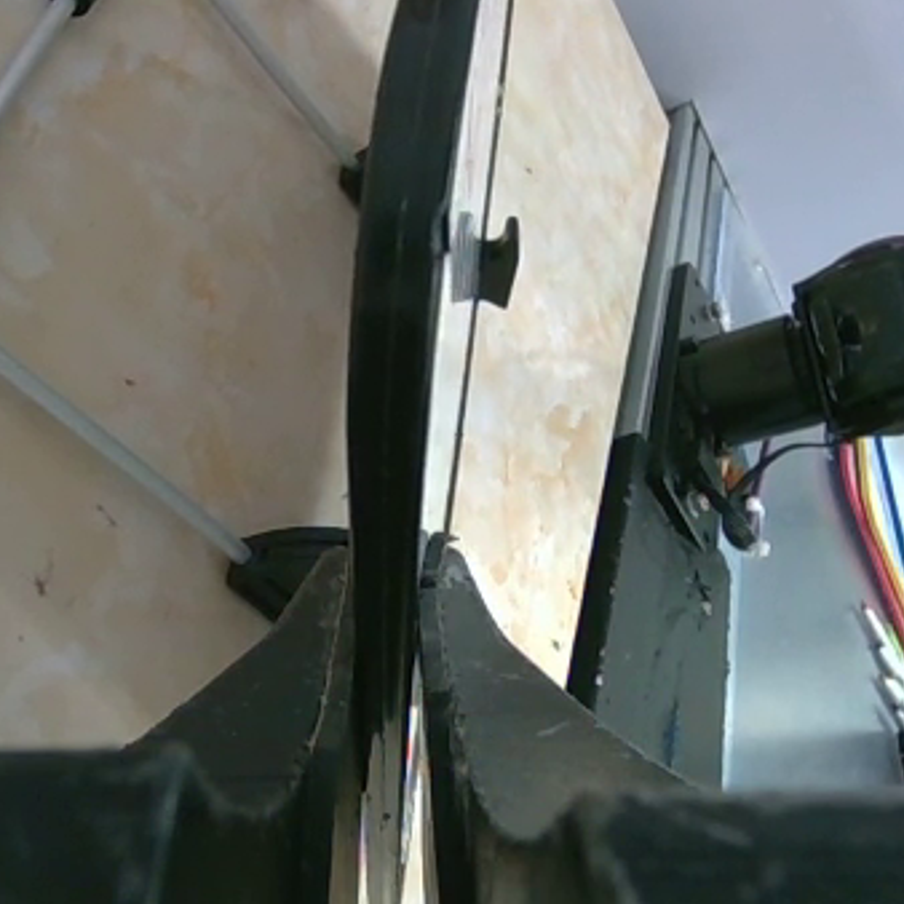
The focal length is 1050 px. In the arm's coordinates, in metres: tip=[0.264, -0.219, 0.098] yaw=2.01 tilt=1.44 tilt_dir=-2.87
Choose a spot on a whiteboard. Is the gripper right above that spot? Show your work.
Whiteboard: at (410, 199)
Where the gripper would land: (16, 675)
Offset right in the image ≈ -0.062 m, ignoring height (the point only appears right of the landing spot because of the viewpoint)
Offset up in the image ≈ -0.001 m
Image right, in the arm's axes = (cos(yaw), sin(yaw)) = (cos(2.01), sin(2.01)) = (-0.425, 0.905)
Image up, in the arm's axes = (-sin(yaw), cos(yaw)) = (-0.905, -0.425)
Move = offset right · image right + offset up · image up = -0.062 · (-0.425, 0.905) + (-0.001) · (-0.905, -0.425) = (0.027, -0.056) m
Target = tip + move = (0.264, -0.219) + (0.027, -0.056) = (0.291, -0.275) m
Length of the move = √(0.027² + (-0.056)²) = 0.062 m
Lined up (within 0.02 m)? 0.062 ≥ 0.02, so no
